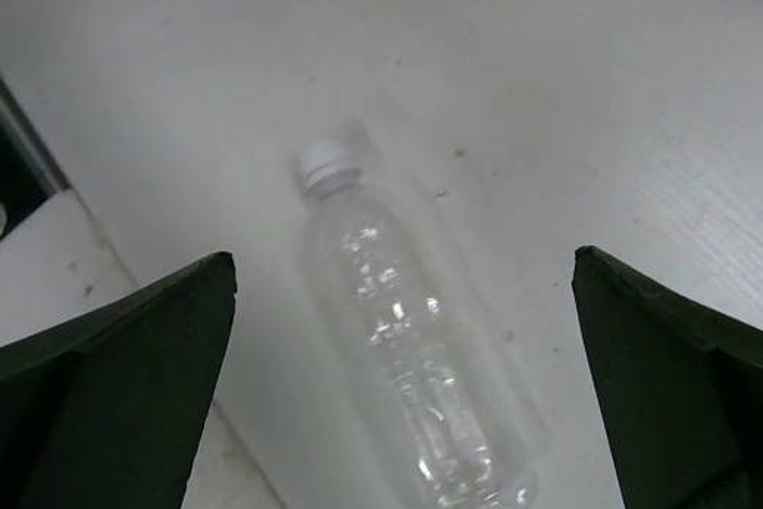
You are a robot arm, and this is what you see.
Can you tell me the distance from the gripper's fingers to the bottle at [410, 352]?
approx. 194 mm
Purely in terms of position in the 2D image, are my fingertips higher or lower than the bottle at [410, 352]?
higher
